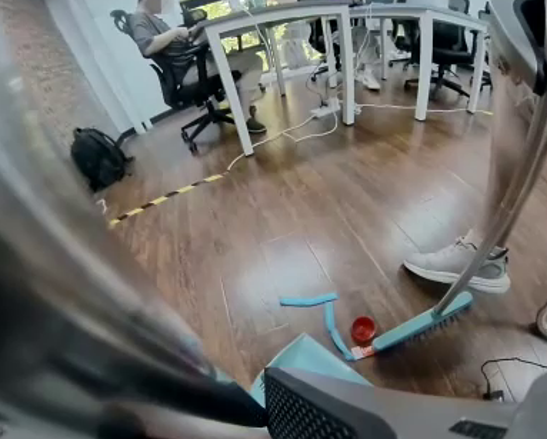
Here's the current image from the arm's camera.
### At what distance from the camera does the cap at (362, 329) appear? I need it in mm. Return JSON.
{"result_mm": 534}

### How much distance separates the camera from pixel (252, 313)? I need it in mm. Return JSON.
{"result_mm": 614}

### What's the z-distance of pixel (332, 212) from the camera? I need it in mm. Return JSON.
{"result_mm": 895}

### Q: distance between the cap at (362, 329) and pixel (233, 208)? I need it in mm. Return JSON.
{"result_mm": 733}

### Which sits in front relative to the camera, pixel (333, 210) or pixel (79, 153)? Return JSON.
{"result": "pixel (333, 210)"}

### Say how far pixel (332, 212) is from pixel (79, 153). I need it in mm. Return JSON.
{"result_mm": 1884}

